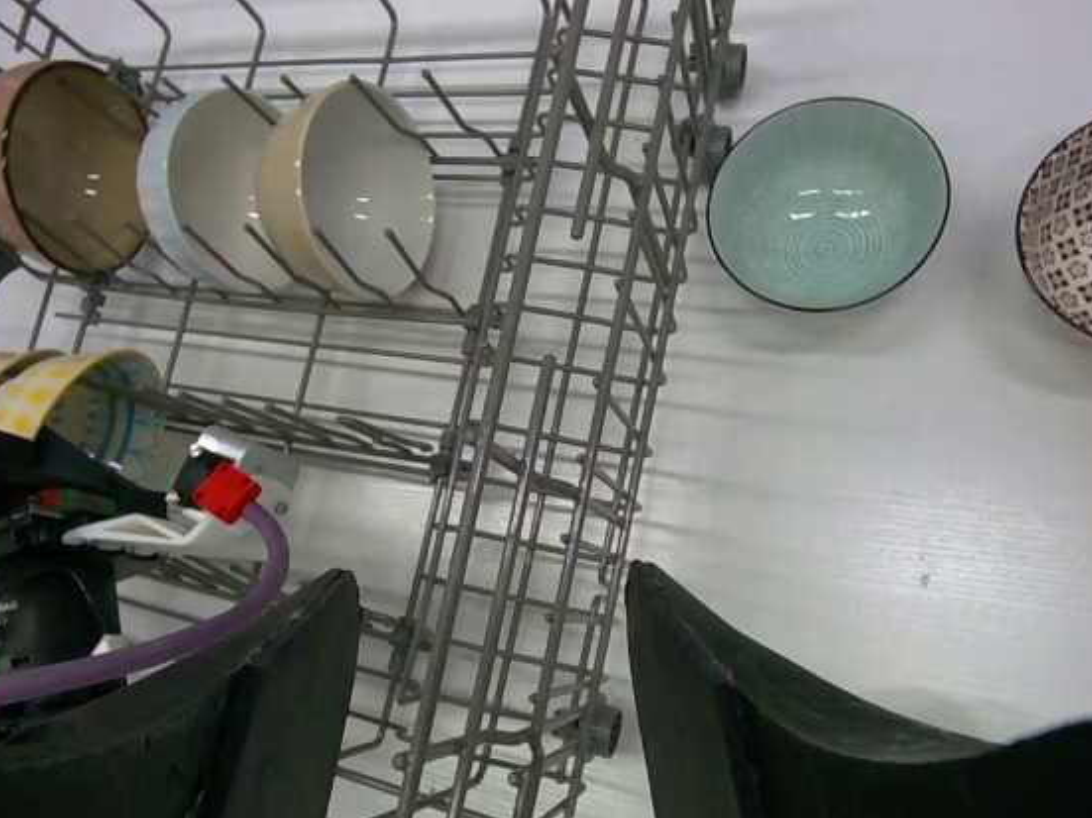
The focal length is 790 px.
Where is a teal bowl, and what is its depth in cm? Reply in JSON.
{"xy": [831, 201], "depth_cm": 41.4}
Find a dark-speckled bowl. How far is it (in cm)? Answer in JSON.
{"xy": [1091, 218], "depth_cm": 37.7}
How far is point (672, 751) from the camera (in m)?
0.105
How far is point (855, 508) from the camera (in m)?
0.404
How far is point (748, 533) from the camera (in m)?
0.420
